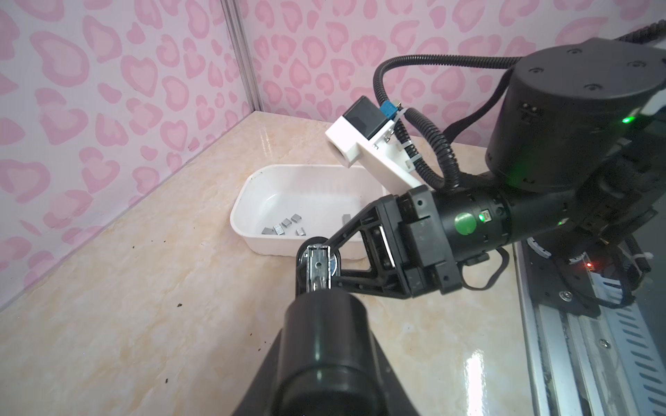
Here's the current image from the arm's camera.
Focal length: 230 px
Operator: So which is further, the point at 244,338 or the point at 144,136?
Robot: The point at 144,136
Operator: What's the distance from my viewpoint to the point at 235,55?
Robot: 69.3 cm
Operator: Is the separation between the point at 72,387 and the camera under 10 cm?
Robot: No
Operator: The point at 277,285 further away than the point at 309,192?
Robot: No
